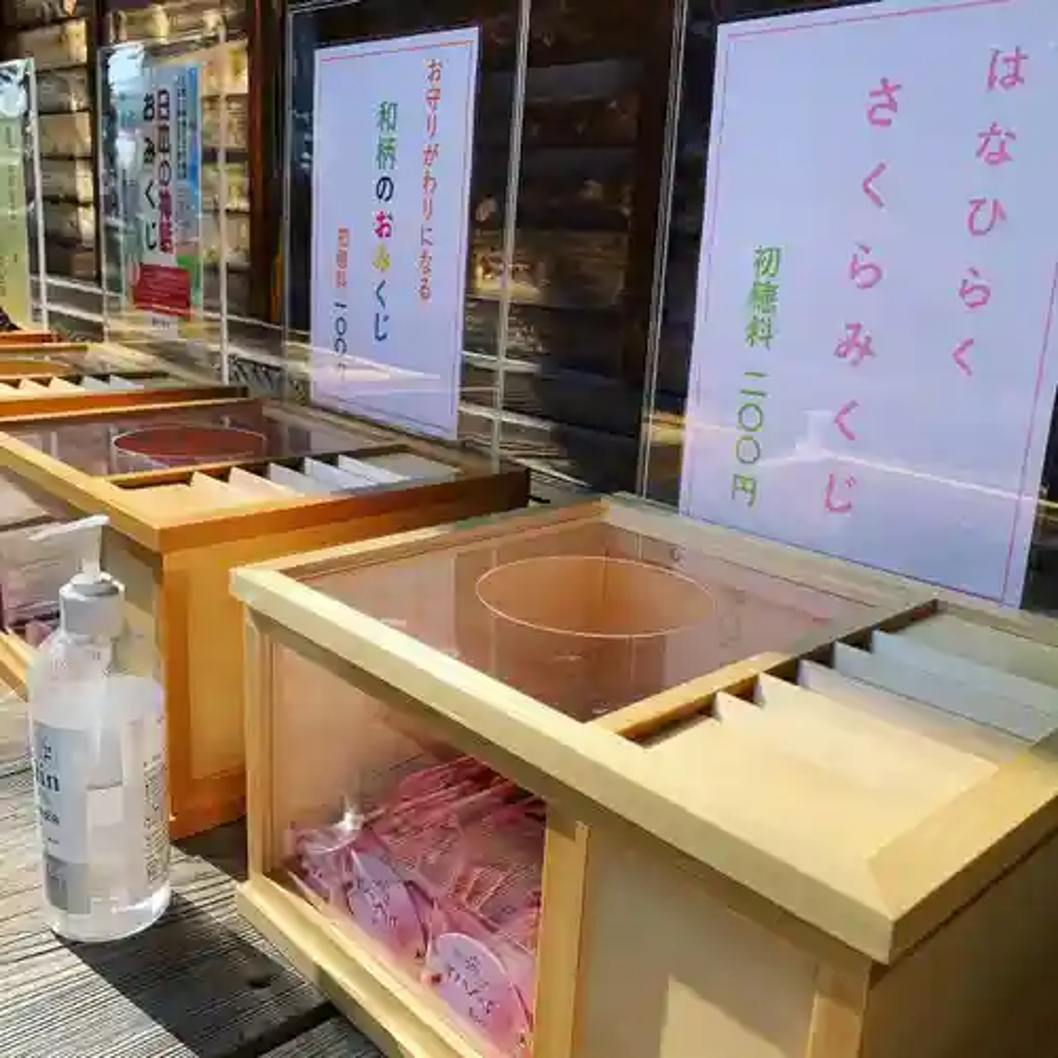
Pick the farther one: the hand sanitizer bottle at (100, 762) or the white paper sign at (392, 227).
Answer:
the white paper sign
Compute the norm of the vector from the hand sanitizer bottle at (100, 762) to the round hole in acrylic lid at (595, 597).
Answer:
29.0 centimetres
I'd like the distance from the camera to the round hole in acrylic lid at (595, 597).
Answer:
99.2 centimetres
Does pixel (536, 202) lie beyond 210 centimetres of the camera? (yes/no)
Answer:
no
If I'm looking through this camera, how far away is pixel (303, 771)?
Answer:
92.0 centimetres
